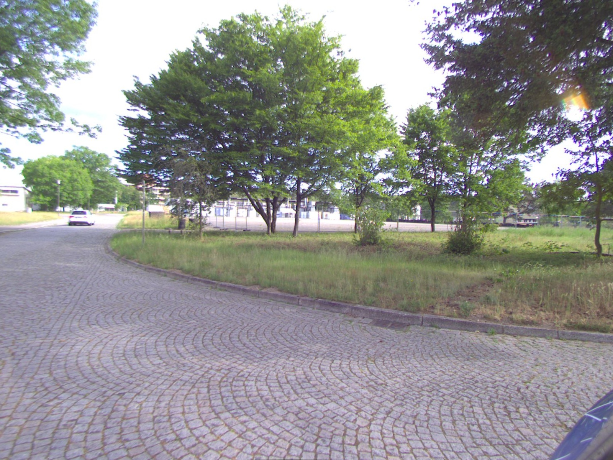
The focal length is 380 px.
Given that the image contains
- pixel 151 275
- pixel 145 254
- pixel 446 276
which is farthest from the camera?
pixel 145 254

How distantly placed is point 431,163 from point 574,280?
21.8 metres

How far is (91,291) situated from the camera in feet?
22.2

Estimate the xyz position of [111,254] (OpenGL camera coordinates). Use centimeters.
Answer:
(-679, -83, -1298)

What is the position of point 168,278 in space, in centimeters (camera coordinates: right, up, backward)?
(-331, -111, -900)

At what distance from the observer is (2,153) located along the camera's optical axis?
79.3 feet

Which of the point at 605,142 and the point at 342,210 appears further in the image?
the point at 342,210

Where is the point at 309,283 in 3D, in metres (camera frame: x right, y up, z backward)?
(0.05, -1.01, -7.55)

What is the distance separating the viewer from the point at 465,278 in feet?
27.3

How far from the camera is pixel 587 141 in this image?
12690mm

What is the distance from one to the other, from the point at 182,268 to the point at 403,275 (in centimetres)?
528

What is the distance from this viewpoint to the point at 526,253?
38.5 ft

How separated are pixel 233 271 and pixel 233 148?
11.0 m

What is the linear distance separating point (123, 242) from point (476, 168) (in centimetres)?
2268

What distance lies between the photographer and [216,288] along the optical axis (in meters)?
8.02

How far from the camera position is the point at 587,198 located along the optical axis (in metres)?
12.3

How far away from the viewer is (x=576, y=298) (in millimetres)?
6392

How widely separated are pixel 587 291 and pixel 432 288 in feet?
8.28

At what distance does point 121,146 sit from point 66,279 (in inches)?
476

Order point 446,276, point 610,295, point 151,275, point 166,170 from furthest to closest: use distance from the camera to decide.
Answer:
point 166,170, point 151,275, point 446,276, point 610,295

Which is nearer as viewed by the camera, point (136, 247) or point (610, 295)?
point (610, 295)

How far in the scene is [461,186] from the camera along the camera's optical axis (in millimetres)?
28835

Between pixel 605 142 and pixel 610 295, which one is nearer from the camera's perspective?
pixel 610 295
